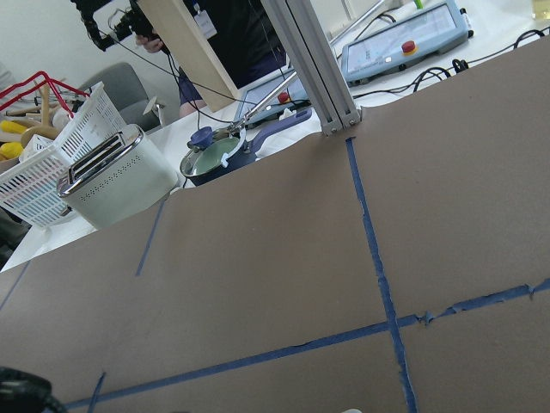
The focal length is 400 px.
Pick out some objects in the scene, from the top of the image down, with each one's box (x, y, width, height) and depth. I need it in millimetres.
- aluminum profile post: [261, 0, 100, 135]; 563 mm
- wooden board: [139, 0, 100, 112]; 1146 mm
- white plastic basket: [0, 83, 125, 143]; 1153 mm
- yellow object: [0, 120, 28, 14]; 1173 mm
- white toaster: [57, 125, 122, 104]; 941 mm
- yellow object: [0, 142, 23, 17]; 1165 mm

